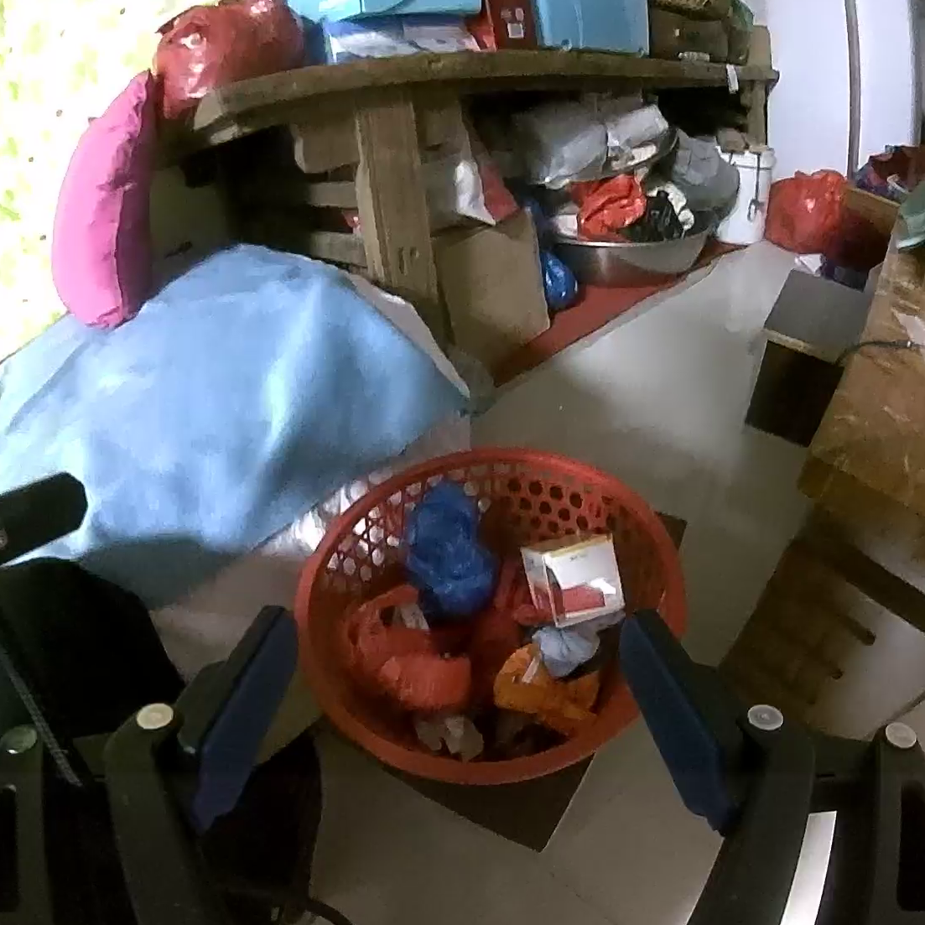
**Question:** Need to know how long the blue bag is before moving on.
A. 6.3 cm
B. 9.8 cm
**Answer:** B. 9.8 cm

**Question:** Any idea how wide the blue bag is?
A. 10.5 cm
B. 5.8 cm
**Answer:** B. 5.8 cm

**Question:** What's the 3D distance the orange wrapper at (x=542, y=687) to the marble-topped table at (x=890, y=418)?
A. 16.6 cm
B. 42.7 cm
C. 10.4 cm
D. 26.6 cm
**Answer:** D. 26.6 cm

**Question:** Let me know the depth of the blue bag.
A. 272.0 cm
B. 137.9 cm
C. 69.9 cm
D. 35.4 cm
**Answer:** D. 35.4 cm

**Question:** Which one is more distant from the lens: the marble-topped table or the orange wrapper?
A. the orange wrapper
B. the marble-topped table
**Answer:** A. the orange wrapper

